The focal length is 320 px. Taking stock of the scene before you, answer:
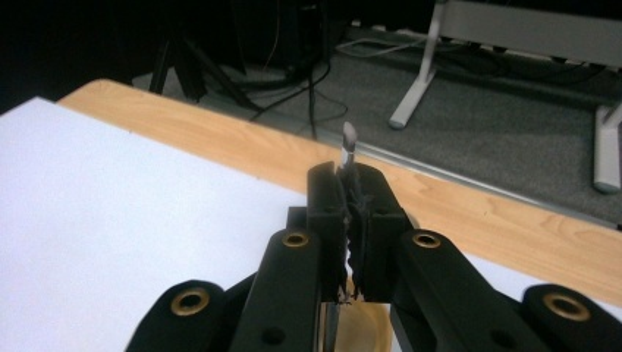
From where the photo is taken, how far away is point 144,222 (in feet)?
1.039

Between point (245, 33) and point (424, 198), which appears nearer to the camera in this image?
point (424, 198)

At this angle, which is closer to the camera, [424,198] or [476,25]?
[424,198]

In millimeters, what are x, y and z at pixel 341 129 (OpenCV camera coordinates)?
(131, -196, 1367)

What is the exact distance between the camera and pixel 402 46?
1798 mm

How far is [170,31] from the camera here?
51.25 inches

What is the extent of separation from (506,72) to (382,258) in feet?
6.186

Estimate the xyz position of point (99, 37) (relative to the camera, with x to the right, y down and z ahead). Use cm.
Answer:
(-76.0, -49.7, 113.7)

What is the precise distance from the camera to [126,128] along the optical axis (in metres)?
0.451

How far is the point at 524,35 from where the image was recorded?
124.1 centimetres

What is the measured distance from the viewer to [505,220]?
324 millimetres

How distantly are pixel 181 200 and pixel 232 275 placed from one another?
0.353 feet

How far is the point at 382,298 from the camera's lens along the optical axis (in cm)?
8.0

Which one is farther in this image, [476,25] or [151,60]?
[151,60]

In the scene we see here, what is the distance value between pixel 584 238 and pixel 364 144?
100.8cm

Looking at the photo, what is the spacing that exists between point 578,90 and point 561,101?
15.3cm

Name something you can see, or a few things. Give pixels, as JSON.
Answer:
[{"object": "stick", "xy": [349, 144]}]

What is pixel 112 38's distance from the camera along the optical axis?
46.77 inches
